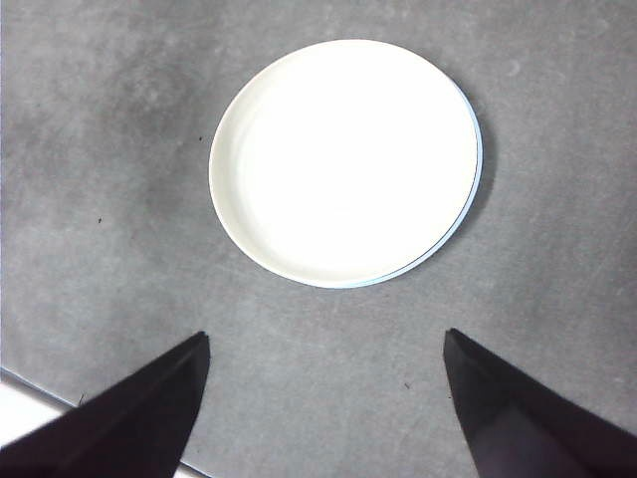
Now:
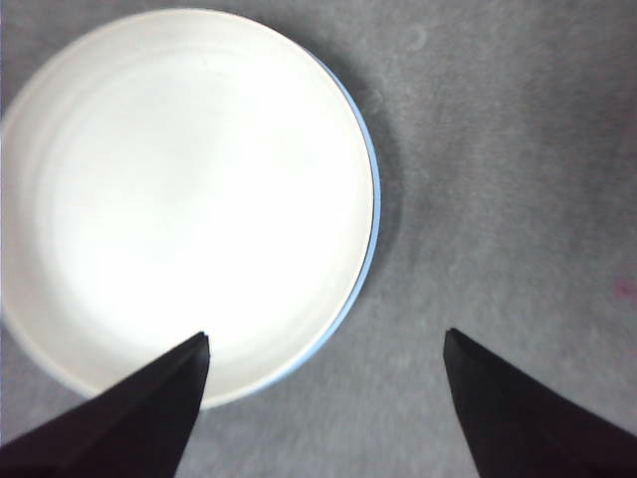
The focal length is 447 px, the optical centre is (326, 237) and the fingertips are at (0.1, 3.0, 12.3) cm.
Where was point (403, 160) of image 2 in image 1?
[497, 147]
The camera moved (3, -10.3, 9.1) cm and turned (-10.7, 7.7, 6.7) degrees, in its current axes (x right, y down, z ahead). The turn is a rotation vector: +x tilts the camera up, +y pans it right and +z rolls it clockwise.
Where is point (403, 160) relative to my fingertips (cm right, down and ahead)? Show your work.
Same point in image 1: (497, 147)
Lens distortion: small
With the camera's turn undone = (497, 147) rotated by (10.7, -7.7, -6.7) degrees = (423, 45)
Parallax in y = 45 − 160 = -115 px
Pixels from centre = 45 − 237 = -192 px
Depth = (focal length × move down − pixels from centre × move ahead) / parallax = (447 × (-10.3) − (-192) × 9.1) / (-115) = (-4604.1 − (-1747.2)) / (-115) = -2856.9 / (-115) = 24.8 cm
Right of the camera = (x − centre x) × depth / focal length = (403 − 326) × 24.8 / 447 = 4.3 cm
Down from the camera = (y − centre y) × depth / focal length = (160 − 237) × 24.8 / 447 = -4.3 cm
From the fingertips = (right, down, depth) − fingertips = (4.3, -4.3, 24.8) − (0.1, 3.0, 12.3) = (4.2, -7.3, 12.5) cm
Between the fingers? no
